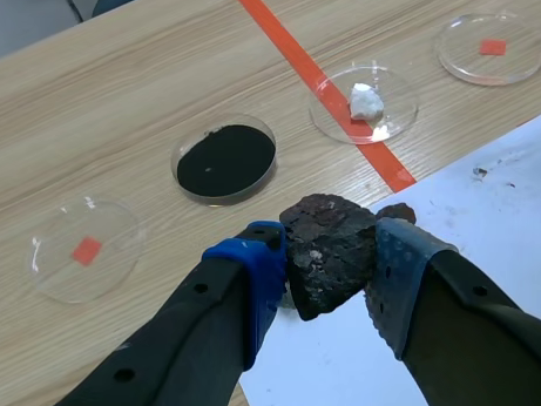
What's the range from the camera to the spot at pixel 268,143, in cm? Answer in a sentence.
The spot at pixel 268,143 has a depth from the camera of 39.1 cm.
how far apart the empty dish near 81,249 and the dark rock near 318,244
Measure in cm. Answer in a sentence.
The distance from the empty dish near 81,249 to the dark rock near 318,244 is 29.7 cm.
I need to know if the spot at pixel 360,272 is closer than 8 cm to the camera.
no
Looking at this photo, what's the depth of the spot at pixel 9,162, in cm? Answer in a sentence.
Along the camera's viewing axis, the spot at pixel 9,162 is 43.8 cm out.
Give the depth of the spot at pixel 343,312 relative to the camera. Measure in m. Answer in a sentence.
In camera coordinates, the spot at pixel 343,312 has a depth of 0.300 m.
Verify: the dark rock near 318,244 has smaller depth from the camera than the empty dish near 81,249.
yes
